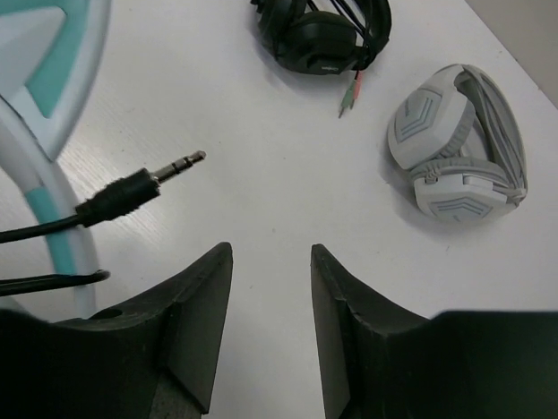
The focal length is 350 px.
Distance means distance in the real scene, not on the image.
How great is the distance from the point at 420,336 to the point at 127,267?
32.0 centimetres

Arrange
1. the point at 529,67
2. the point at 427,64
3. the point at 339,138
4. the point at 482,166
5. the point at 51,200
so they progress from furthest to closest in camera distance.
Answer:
the point at 529,67, the point at 427,64, the point at 339,138, the point at 482,166, the point at 51,200

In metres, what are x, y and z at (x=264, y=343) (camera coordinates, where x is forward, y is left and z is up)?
(0.344, 0.014, -0.131)

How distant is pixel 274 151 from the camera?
385 mm

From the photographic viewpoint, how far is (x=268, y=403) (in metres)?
0.34

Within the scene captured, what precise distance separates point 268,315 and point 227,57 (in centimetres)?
28.0

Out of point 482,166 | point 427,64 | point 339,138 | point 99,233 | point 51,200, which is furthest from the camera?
point 427,64

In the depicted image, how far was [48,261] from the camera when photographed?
298 millimetres

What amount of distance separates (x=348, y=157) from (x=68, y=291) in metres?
0.32

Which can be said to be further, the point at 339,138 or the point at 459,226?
the point at 459,226

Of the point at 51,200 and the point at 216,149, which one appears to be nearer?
the point at 51,200

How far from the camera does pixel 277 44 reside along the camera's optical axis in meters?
0.36

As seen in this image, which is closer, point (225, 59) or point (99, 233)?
point (99, 233)

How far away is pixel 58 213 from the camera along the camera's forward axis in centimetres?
8.6

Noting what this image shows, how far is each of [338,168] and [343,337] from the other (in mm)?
356

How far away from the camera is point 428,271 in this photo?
424 millimetres

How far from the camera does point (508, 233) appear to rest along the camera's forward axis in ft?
1.58

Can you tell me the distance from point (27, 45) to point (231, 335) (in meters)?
0.29

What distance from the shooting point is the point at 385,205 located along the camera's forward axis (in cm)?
42.1

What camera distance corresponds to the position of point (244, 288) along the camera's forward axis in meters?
0.35

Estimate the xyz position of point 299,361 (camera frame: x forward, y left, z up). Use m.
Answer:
(0.352, -0.021, -0.152)

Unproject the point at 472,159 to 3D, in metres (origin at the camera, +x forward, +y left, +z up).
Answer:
(0.351, -0.197, 0.050)

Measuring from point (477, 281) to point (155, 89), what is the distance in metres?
0.45
